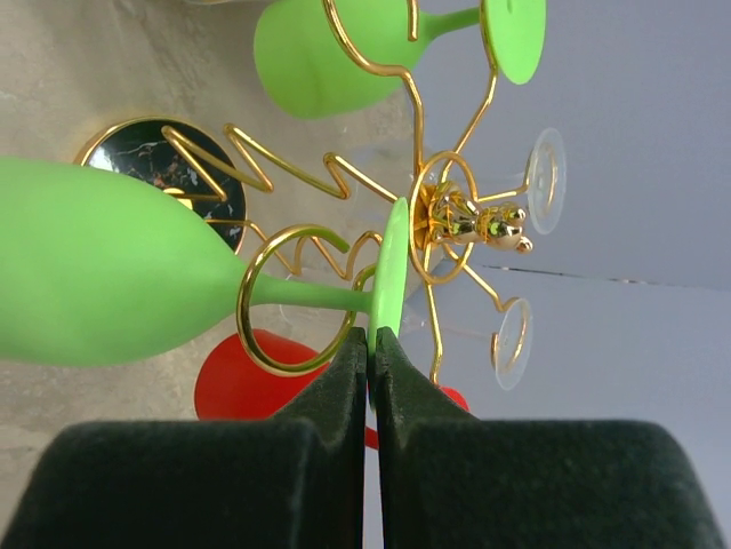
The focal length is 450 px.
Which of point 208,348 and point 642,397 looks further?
point 642,397

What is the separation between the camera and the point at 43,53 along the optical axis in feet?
1.07

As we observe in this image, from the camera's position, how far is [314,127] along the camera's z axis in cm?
53.5

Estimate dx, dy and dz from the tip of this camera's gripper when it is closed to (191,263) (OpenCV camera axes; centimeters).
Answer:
(-6.2, -2.2, 0.5)

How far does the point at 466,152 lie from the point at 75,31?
0.52 meters

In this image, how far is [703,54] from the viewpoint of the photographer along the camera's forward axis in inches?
18.57

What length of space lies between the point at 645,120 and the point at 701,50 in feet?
0.28

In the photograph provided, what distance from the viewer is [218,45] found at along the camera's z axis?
0.43m

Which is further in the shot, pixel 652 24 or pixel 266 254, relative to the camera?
pixel 652 24

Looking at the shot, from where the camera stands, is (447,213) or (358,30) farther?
(358,30)

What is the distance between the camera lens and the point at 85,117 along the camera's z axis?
1.148 ft

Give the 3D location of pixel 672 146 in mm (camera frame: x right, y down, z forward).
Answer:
(363, -162, 537)

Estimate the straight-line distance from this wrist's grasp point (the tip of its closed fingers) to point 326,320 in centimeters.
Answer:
44.9

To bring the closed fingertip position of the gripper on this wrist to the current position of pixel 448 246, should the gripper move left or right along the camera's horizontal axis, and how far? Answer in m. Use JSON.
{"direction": "right", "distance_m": 0.042}

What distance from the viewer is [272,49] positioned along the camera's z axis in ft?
0.94

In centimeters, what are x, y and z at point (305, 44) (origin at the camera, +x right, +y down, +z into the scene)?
(-4.1, -14.5, 27.3)

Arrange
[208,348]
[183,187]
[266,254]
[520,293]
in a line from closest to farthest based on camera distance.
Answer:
1. [266,254]
2. [183,187]
3. [208,348]
4. [520,293]

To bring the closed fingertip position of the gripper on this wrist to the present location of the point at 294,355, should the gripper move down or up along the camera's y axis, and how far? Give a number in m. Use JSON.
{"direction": "down", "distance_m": 0.031}

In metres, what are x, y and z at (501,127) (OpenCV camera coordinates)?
(0.185, -0.219, 0.640)

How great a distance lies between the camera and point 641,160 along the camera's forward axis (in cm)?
56.5

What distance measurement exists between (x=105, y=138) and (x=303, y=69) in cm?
17.9

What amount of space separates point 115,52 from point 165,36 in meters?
0.05

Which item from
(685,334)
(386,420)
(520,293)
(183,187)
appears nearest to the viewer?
(386,420)

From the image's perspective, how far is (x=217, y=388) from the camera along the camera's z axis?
287 millimetres

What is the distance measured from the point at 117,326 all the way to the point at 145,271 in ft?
0.07

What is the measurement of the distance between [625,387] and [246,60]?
0.56 metres

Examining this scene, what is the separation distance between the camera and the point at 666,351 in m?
0.55
